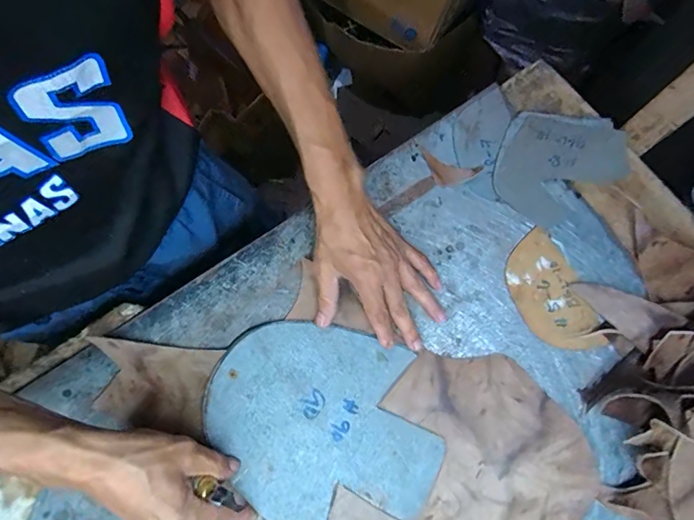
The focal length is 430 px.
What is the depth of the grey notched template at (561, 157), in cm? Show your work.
Endpoints: (493, 170), (629, 169)
Real size ≈ 15.0 cm
Size in the image = √((629 − 493)² + (170 − 169)²) = 136 px
Depth = focal length × real size / size in the image = 430 × 15.0 / 136 = 47.4 cm
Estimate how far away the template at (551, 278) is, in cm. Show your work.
Endpoints: (534, 227), (598, 347)
Real size ≈ 14.1 cm
Size in the image = √((598 − 534)² + (347 − 227)²) = 136 px
Depth = focal length × real size / size in the image = 430 × 14.1 / 136 = 44.6 cm
